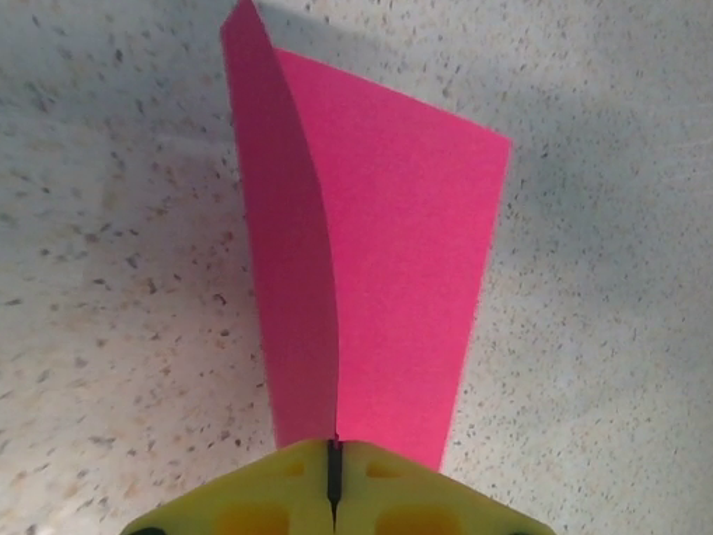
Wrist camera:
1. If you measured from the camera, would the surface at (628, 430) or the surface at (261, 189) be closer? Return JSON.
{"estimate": "surface at (261, 189)"}
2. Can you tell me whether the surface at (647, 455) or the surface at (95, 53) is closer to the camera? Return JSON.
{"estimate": "surface at (95, 53)"}
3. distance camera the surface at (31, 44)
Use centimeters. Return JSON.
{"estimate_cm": 13.1}
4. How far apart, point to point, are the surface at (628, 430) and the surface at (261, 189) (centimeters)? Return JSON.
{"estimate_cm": 31.7}
